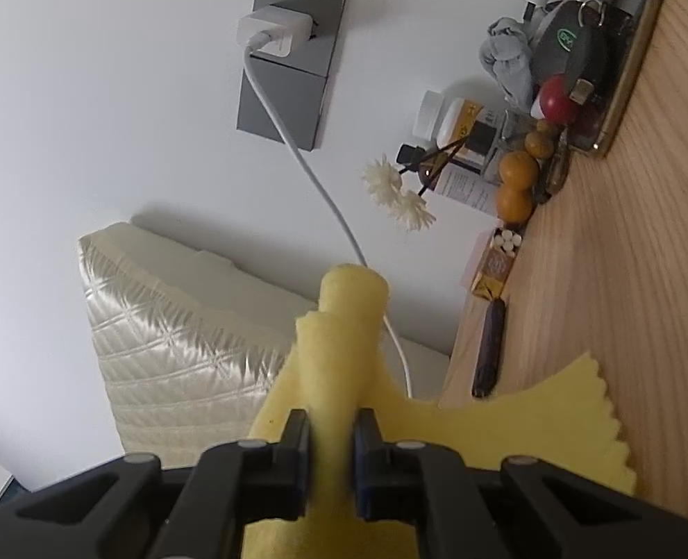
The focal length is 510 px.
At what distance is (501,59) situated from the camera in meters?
0.33

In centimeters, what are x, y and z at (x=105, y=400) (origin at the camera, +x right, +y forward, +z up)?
(-54.1, 107.0, -27.1)

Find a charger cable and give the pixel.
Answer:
[314, 179]

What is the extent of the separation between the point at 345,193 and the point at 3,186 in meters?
0.60

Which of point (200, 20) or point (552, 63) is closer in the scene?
point (552, 63)

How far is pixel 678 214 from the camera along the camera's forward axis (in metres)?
0.14

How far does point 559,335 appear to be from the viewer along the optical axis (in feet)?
0.68

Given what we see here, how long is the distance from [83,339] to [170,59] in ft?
2.12

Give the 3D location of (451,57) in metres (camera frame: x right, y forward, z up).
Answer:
(0.092, 0.409, 0.189)

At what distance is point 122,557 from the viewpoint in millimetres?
62

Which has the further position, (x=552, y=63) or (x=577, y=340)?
(x=552, y=63)

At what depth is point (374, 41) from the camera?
0.42 m

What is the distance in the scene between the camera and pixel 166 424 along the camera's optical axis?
723mm

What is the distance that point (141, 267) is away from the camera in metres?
0.60

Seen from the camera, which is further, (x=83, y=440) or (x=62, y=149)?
(x=83, y=440)

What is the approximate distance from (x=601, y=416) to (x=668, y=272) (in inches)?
1.85

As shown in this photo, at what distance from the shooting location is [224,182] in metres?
0.58

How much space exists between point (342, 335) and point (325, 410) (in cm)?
2.8
